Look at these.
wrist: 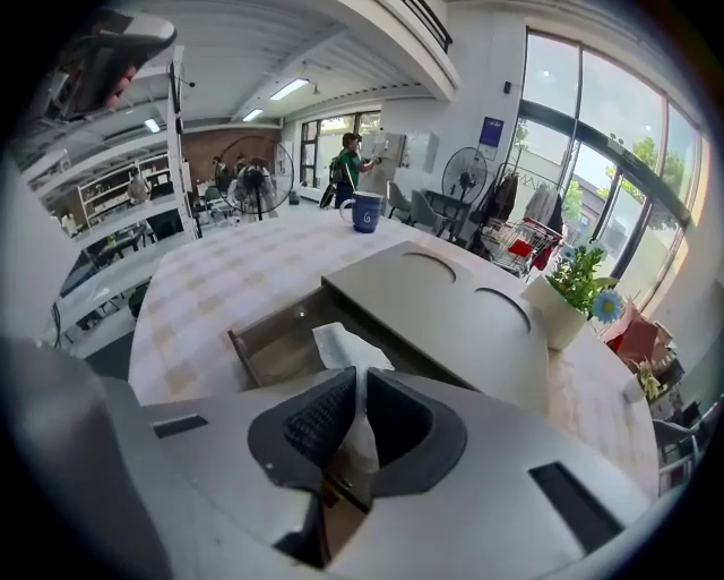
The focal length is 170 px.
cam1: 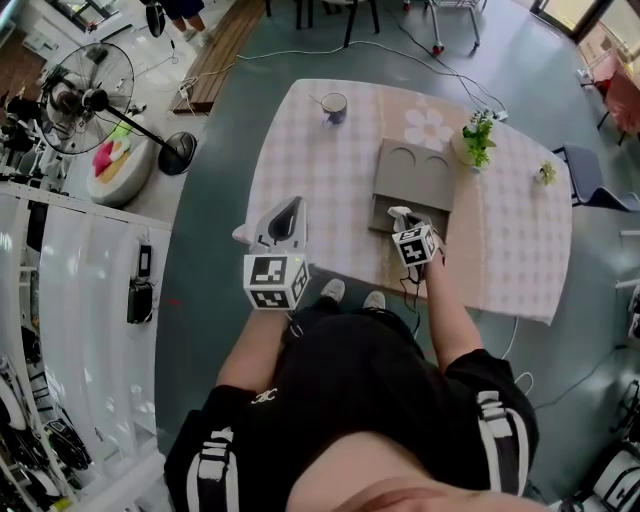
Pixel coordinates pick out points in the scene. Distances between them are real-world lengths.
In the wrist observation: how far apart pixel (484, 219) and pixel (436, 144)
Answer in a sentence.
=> I get 1.45 meters.
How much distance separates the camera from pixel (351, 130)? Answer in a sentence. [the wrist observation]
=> I'd say 3.42 meters.
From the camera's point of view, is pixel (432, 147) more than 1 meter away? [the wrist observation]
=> yes
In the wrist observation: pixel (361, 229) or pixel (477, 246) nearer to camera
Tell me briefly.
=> Should be pixel (361, 229).
